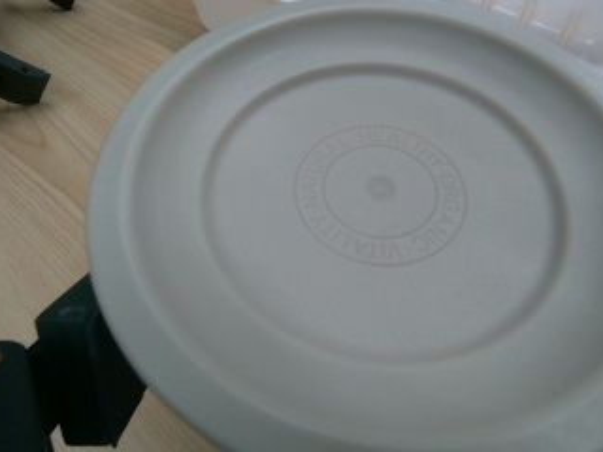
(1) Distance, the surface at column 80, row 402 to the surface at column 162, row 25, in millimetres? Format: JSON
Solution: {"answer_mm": 258}
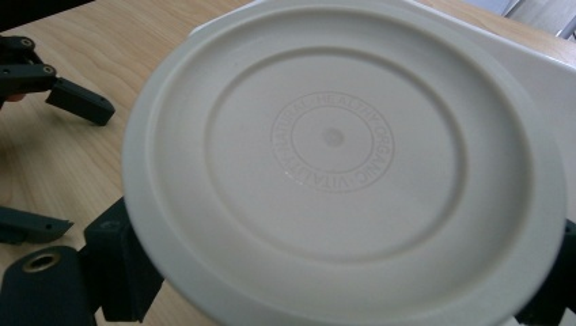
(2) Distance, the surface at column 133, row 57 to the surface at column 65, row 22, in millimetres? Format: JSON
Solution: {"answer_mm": 112}
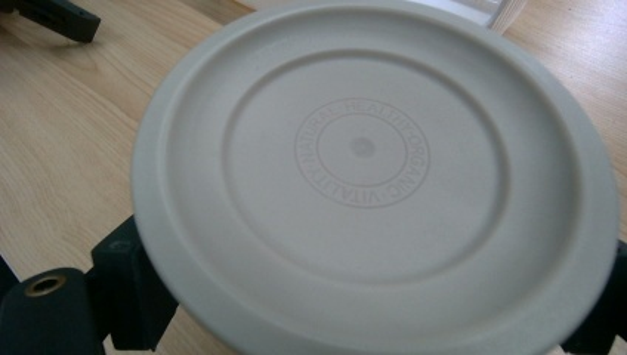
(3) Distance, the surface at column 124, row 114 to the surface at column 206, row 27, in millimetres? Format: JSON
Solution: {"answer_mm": 96}
